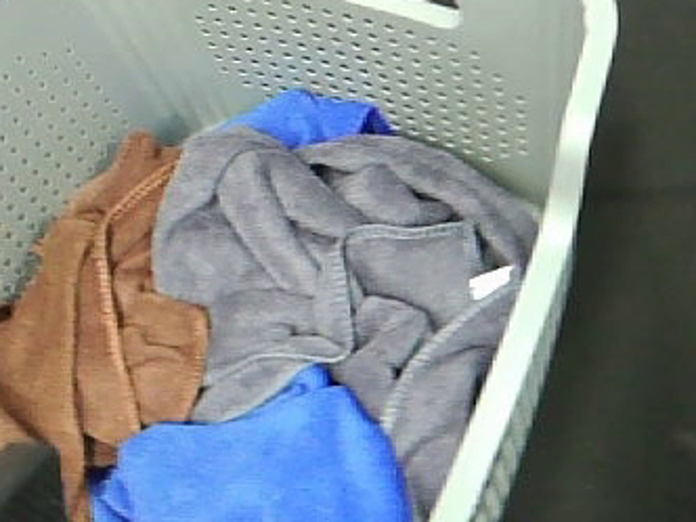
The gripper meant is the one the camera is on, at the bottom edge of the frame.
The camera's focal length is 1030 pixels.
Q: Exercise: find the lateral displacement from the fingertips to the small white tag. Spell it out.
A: two inches right
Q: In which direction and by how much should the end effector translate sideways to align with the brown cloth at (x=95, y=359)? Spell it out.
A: five inches left
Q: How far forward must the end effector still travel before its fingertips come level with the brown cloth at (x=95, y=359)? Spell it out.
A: thirteen inches
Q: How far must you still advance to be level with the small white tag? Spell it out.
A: thirteen inches
